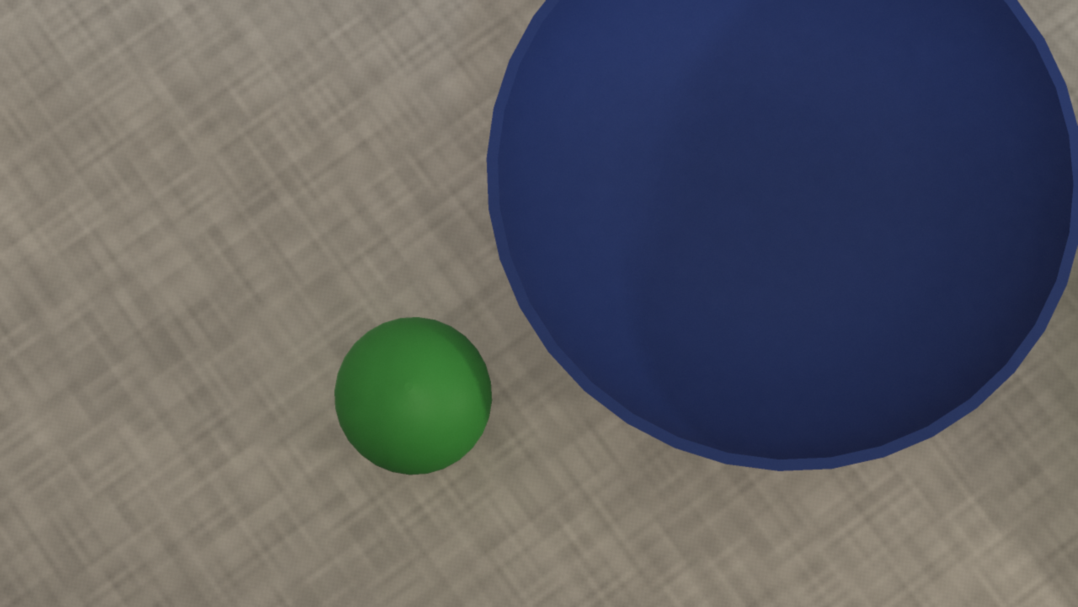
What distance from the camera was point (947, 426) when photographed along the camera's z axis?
0.48m

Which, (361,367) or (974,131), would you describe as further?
(974,131)

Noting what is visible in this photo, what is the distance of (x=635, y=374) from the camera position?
0.51m

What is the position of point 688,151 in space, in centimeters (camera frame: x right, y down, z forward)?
(4.3, -4.4, 53.4)

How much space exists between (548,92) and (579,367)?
82mm

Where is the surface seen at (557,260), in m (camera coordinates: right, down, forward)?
(0.005, -0.012, 0.513)

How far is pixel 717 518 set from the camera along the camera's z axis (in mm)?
521

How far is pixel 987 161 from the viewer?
0.52m

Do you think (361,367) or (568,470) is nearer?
(361,367)

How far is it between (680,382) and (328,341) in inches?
3.97

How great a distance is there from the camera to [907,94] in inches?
20.92

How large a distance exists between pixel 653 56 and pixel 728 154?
3.6 cm

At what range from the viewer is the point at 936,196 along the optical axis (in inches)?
20.79

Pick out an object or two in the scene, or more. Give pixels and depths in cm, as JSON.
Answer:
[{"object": "ball", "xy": [413, 395], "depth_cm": 48.3}]

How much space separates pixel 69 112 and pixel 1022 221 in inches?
10.75

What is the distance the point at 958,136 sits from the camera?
1.723 feet

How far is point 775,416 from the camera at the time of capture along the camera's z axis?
507 mm

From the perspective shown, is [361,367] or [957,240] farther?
[957,240]
